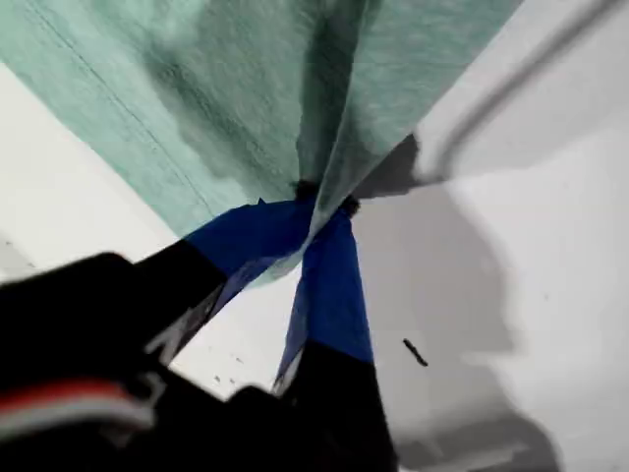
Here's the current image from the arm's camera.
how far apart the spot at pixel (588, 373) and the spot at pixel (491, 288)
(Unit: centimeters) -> Approximately 5.2 centimetres.
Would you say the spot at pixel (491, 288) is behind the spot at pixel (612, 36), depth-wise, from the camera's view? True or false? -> True.
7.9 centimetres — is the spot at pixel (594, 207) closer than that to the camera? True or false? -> False.
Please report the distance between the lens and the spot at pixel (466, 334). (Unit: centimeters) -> Approximately 18.0 centimetres.
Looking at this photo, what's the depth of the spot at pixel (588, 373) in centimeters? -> Approximately 17.4 centimetres.
